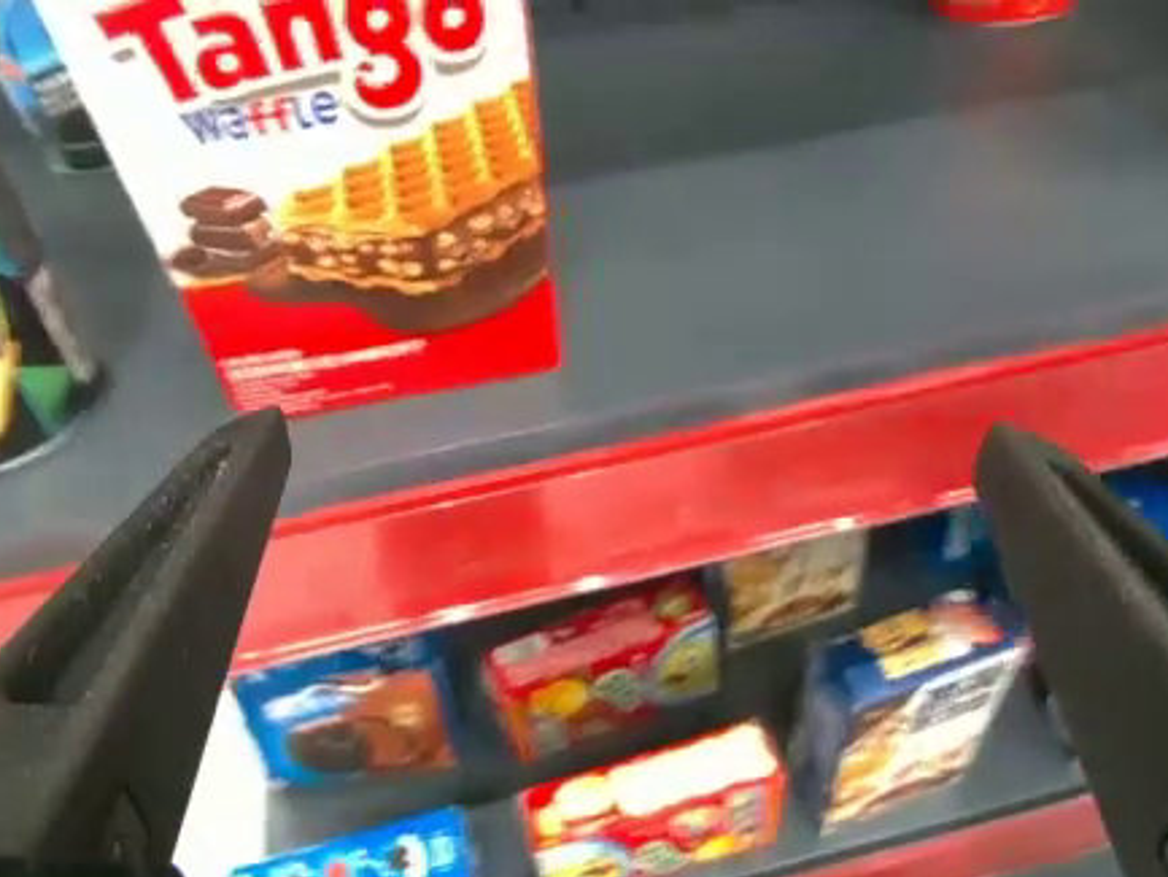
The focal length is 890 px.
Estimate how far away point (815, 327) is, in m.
0.263
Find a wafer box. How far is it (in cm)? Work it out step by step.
Location: (319, 122)
Edges: (139, 210), (539, 177)
Span in pixels = sqrt((539 - 139)^2 + (210 - 177)^2) = 401 px
Physical span ≈ 9.3 cm
Distance = focal length * physical span / span in pixels = 890 * 9.3 / 401 = 20.6 cm
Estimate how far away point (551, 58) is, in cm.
42.1
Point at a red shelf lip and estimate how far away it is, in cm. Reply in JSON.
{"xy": [408, 562], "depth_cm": 24.1}
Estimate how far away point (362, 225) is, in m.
0.214
